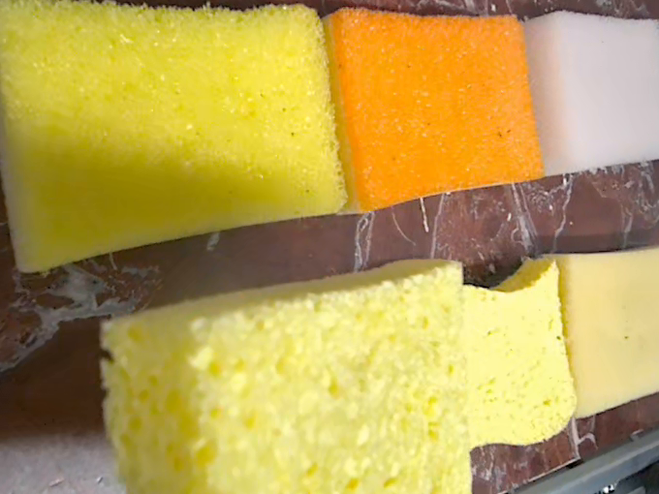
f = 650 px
**What is the distance between the camera and the pale yellow sponge at column 304, row 424 in cm? A rough figure will do.**
9

**Which is farther from the spot the photo was taken from, point column 448, row 367 or point column 5, row 231?**
point column 5, row 231

**Estimate how far from the lens point column 220, row 20 is. Measure in cm. A rough figure will do.**
20

**what is distance of point column 339, row 199 to the camera
Measure in cm. A rough figure will do.**
24

**Find the distance between the pale yellow sponge at column 304, row 424 and point column 280, row 365. Measure in cm. A rough figure will do.**
1

**I want to know how far point column 354, row 284 is from the camera. Measure in cm. A rough figure will do.**
11

